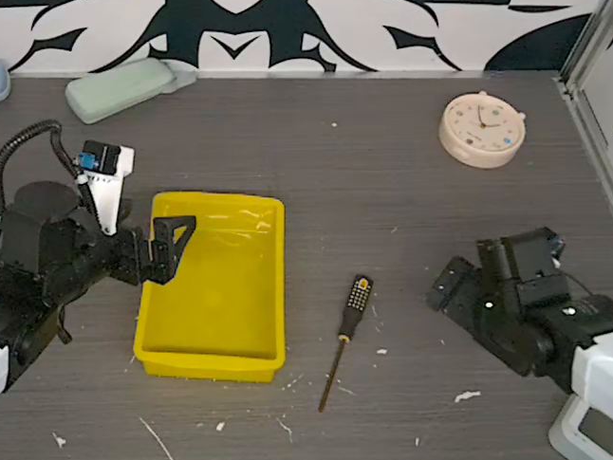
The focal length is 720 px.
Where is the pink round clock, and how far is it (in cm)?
(484, 129), 112.9 cm
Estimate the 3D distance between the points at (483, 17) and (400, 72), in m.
0.162
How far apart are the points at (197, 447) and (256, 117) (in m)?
0.532
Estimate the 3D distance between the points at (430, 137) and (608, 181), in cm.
29.2
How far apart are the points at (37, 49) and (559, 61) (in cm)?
91.7
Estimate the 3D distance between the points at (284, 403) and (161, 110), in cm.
51.4
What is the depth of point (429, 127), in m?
1.170
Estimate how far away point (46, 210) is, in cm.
63.1
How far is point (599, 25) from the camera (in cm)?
117.1
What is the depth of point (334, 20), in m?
1.194
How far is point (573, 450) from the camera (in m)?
0.812
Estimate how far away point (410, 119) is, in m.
1.169
